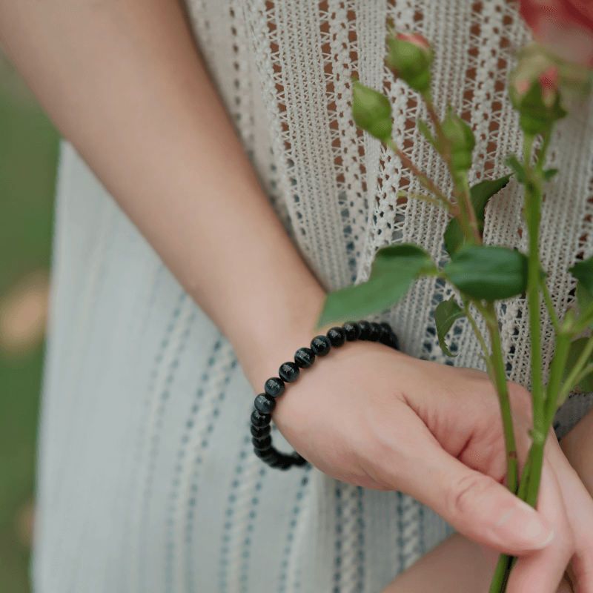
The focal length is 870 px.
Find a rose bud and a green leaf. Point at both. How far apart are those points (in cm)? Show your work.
Rose bud: at (536, 91), depth ~ 34.0 cm
Green leaf: at (377, 285), depth ~ 35.9 cm
Difference across the image ~ 9.6 cm
Depth difference = 35.9 - 34.0 = 1.9 cm
Straight-line distance = sqrt(difference across the image**2 + depth difference**2) = sqrt(9.6**2 + 1.9**2) = 9.8 cm
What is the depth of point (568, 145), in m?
0.45
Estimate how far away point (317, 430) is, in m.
0.53
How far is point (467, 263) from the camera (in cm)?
36.6
